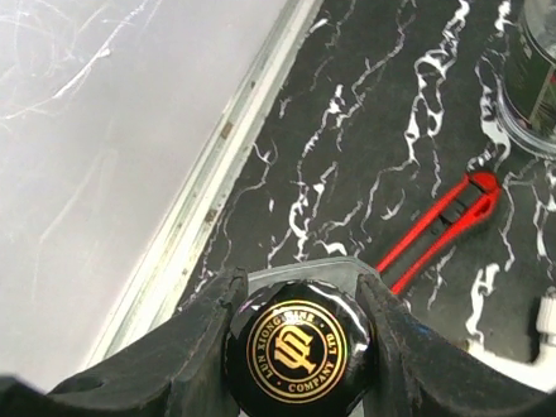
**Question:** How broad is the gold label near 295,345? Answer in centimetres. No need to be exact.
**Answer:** 2 cm

